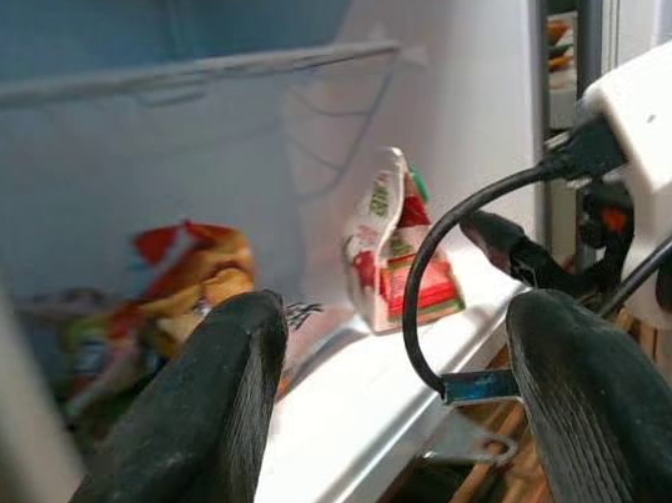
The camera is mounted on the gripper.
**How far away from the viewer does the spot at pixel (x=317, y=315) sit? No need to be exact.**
0.32 metres.

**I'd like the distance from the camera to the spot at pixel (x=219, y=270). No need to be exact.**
0.26 metres.

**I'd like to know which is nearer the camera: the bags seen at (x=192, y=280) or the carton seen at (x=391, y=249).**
The bags.

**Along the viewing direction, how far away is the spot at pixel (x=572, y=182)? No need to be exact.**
0.18 metres.

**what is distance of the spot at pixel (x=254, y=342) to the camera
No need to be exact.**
0.08 metres.

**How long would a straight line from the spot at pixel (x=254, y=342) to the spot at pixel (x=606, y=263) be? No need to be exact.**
0.19 metres.

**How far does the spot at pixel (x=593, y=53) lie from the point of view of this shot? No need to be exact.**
0.34 metres.

